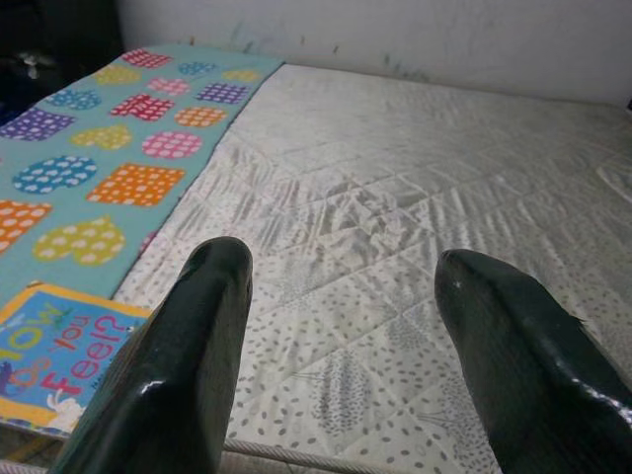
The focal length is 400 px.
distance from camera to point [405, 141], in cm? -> 100.5
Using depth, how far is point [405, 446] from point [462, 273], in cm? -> 38.5
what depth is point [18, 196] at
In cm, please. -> 68.8
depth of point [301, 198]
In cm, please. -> 75.8
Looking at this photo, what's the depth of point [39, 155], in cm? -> 79.7
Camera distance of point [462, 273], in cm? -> 9.0
